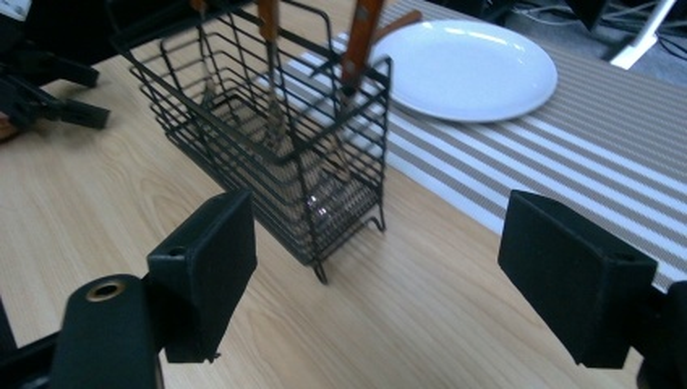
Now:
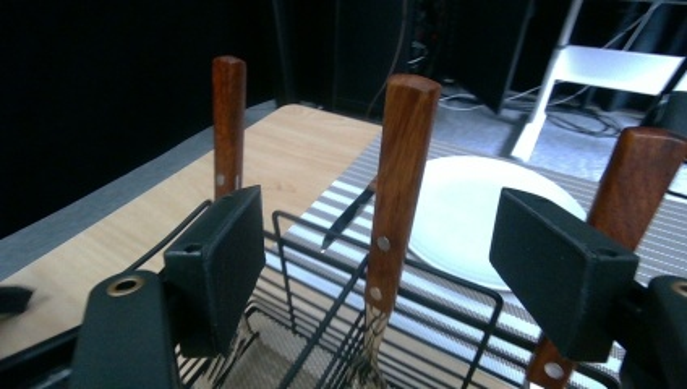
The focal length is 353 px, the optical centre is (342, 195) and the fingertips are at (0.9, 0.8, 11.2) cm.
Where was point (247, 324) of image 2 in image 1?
[227, 105]
